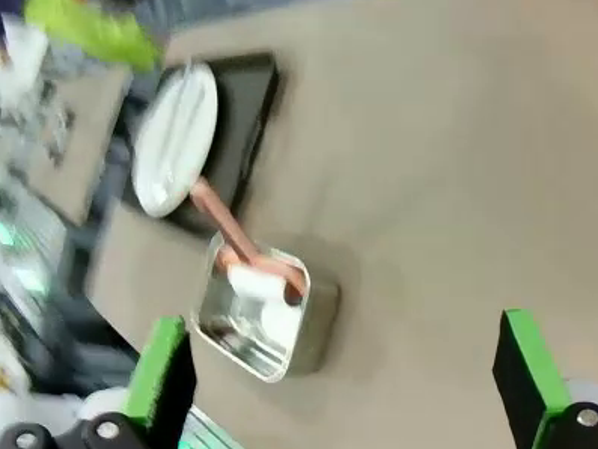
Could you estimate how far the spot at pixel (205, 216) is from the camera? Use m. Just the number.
0.796
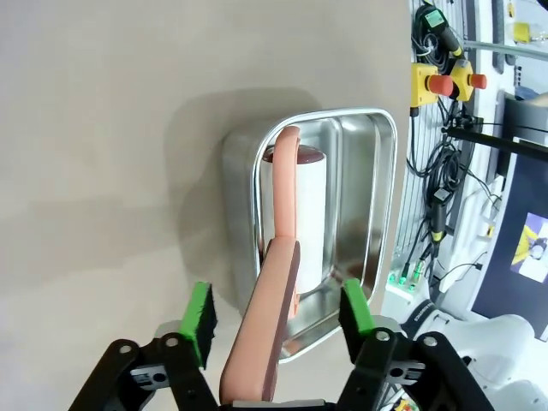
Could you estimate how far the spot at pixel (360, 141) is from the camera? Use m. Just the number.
0.233
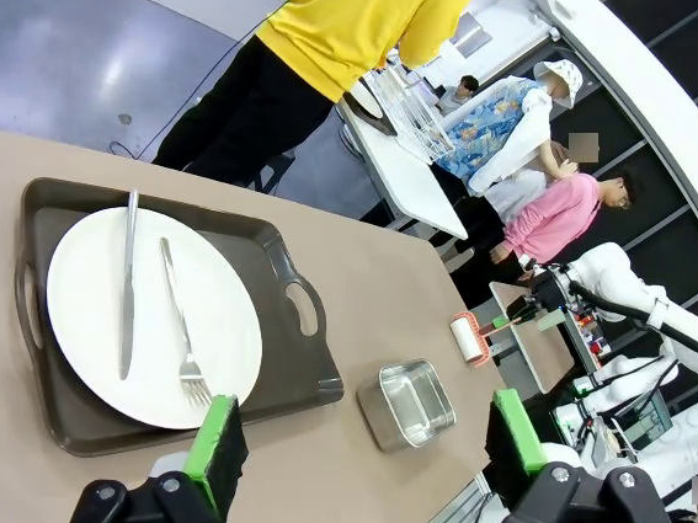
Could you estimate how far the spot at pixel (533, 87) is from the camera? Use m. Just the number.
1.878
